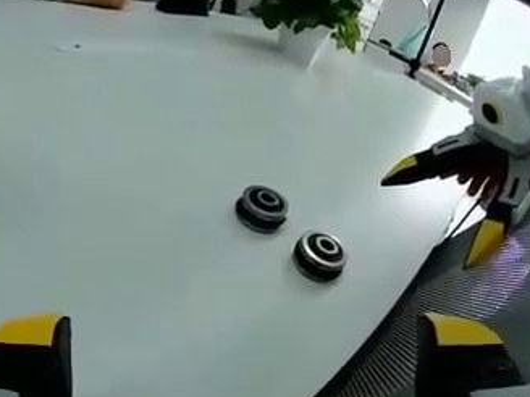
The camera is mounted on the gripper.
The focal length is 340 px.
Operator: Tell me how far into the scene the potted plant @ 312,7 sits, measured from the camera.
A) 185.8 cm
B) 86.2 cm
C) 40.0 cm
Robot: B
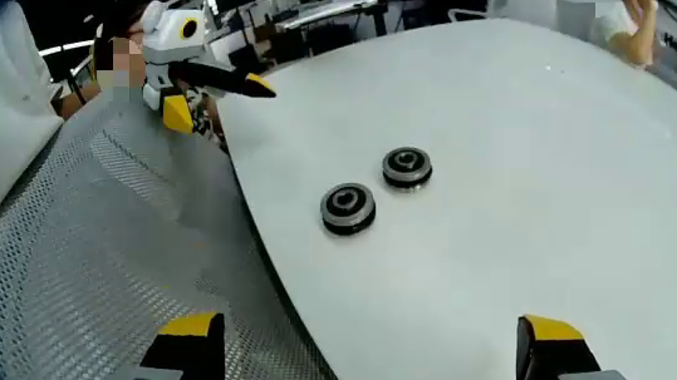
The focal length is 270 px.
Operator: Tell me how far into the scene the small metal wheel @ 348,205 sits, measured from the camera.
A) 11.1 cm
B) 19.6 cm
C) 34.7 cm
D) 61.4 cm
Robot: B
